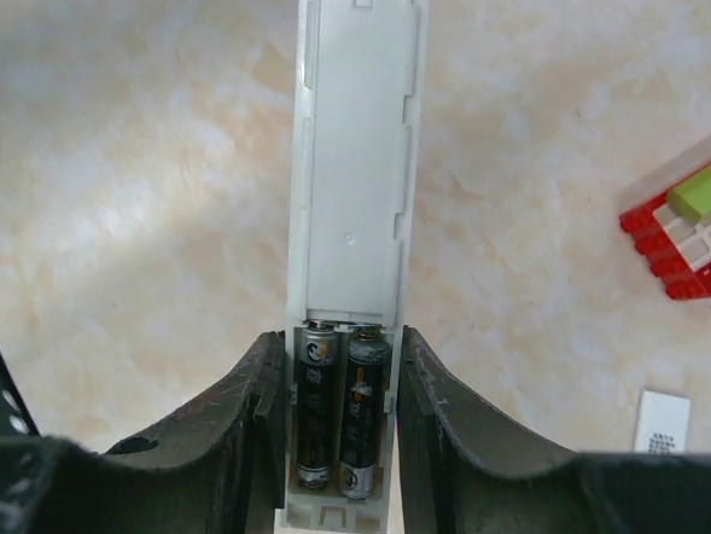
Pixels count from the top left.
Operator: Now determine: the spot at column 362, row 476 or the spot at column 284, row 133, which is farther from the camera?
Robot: the spot at column 284, row 133
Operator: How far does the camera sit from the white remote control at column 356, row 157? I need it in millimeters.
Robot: 122 mm
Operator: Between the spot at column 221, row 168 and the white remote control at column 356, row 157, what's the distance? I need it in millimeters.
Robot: 237 mm
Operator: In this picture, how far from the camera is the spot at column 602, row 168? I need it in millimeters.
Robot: 334 mm
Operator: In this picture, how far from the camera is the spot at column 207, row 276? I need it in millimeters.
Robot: 331 mm
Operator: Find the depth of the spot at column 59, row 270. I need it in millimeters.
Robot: 334 mm
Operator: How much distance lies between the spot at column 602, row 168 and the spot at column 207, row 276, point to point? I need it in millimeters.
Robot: 262 mm
